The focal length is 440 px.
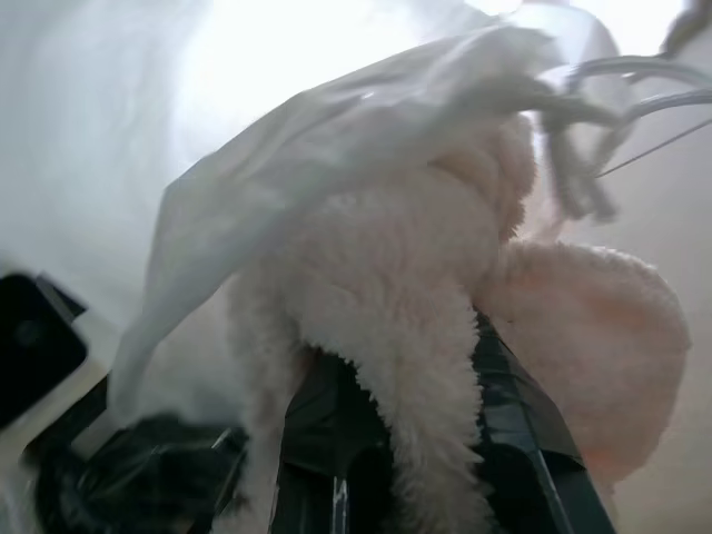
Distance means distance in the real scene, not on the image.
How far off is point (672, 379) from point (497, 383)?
0.069 meters

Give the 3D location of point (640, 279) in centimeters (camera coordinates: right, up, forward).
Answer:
(6.8, -0.3, 10.2)

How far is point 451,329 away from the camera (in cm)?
6.5

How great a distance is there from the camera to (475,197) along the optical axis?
3.45 inches

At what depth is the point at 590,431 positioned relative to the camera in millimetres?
99

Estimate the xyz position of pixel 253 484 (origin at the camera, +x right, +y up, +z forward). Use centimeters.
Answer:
(-1.9, -4.4, 8.8)

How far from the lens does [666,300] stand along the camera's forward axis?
4.00 inches

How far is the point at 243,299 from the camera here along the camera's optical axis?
0.263ft

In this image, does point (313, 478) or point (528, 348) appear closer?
point (313, 478)

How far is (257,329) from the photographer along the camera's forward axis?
79 millimetres

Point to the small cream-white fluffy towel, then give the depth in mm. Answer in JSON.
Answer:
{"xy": [378, 334], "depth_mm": 62}

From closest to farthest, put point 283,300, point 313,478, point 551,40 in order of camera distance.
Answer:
point 313,478 → point 283,300 → point 551,40

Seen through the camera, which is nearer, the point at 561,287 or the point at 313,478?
the point at 313,478

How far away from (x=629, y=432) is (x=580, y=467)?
59 mm

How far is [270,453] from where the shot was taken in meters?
0.085

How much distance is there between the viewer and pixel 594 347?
100 millimetres

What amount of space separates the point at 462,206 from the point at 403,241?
0.019 metres
